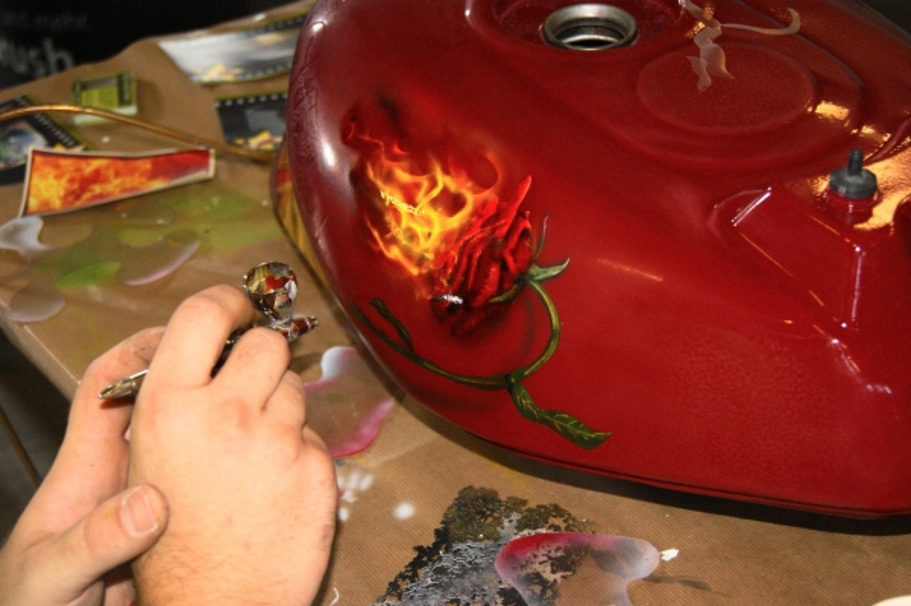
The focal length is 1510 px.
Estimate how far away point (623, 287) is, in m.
0.72
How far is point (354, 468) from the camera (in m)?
0.84
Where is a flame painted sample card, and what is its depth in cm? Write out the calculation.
Location: (107, 176)
Edges: (25, 189), (214, 163)
Size in pixels = √((214 - 25)² + (189 - 163)²) = 191 px
True size ≈ 13.7 cm
Depth = focal length · true size / size in pixels = 1510 · 13.7 / 191 = 108.3 cm
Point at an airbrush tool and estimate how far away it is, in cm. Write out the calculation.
Location: (264, 299)
Edges: (100, 398), (296, 287)
Size in pixels = √((296 - 100)² + (398 - 287)²) = 225 px
True size ≈ 11.4 cm
Depth = focal length · true size / size in pixels = 1510 · 11.4 / 225 = 76.5 cm
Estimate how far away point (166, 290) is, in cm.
97.0
